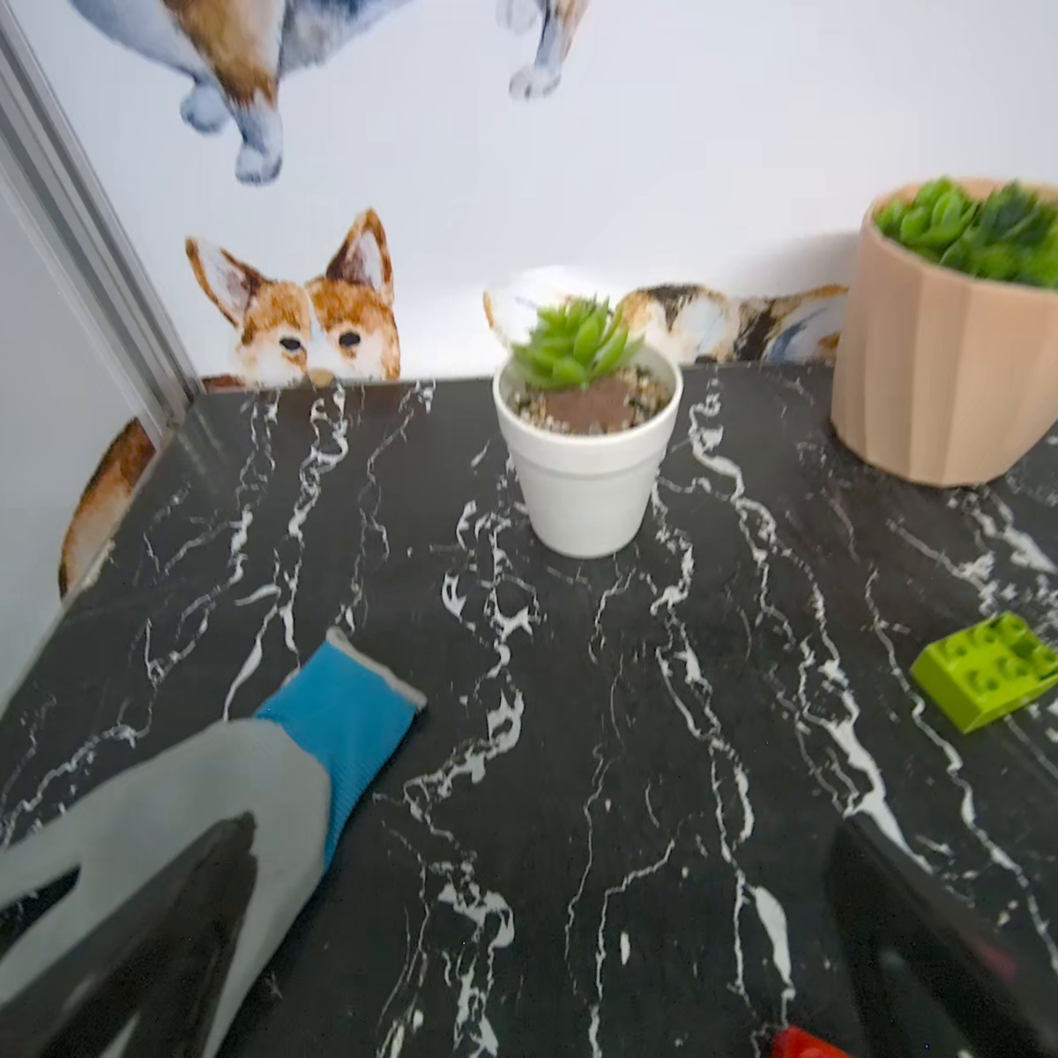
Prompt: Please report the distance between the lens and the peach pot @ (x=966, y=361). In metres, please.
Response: 0.285

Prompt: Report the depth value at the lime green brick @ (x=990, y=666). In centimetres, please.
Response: 25.4

